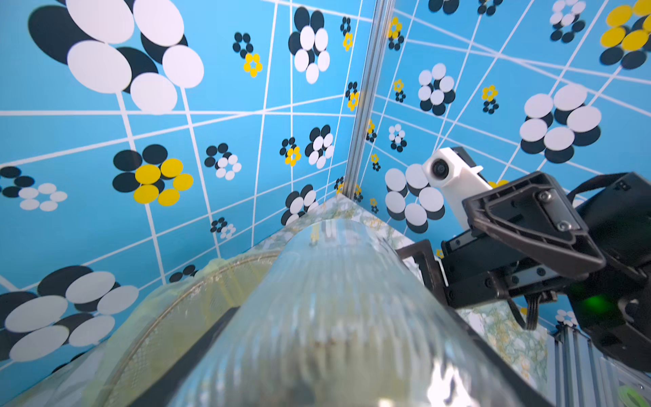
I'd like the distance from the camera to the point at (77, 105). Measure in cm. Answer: 27.7 centimeters.
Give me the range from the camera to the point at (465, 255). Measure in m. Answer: 0.226 meters.
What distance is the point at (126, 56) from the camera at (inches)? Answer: 11.4 inches.
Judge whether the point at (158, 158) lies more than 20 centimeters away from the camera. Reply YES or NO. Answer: YES.
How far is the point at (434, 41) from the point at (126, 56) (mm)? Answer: 614 millimeters.
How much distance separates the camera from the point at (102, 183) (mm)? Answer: 331 millimeters.
